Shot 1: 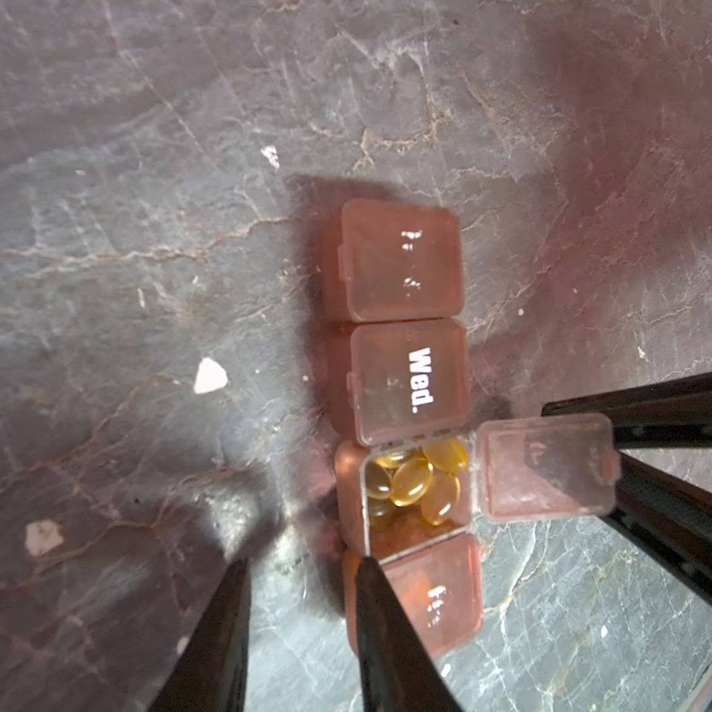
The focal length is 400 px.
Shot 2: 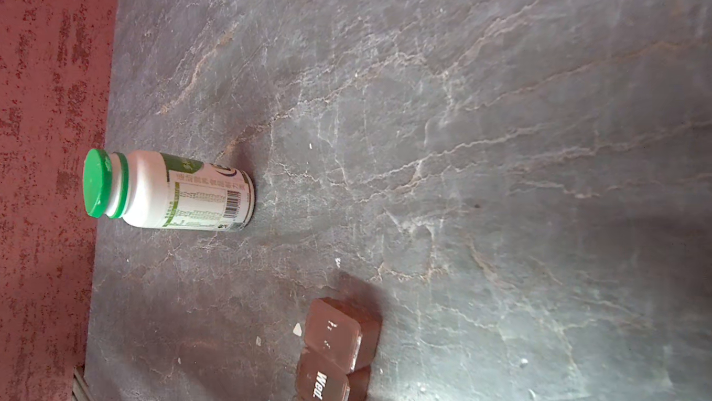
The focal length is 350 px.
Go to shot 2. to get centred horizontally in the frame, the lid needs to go right.
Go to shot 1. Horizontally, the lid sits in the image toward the right.
